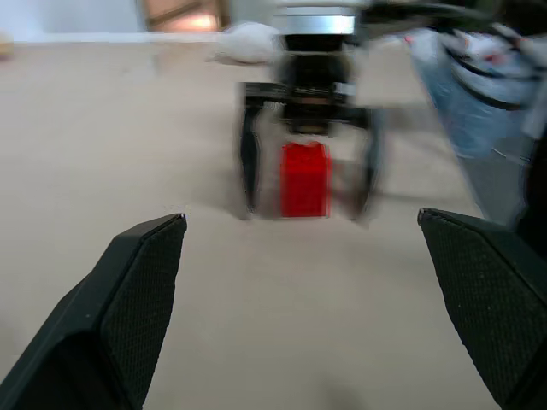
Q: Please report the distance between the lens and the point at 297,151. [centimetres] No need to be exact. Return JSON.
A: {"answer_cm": 21}
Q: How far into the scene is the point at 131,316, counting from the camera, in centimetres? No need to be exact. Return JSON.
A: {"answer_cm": 6}
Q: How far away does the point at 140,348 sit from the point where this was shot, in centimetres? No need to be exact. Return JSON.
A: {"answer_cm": 7}
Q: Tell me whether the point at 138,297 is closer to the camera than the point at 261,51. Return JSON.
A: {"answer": true}
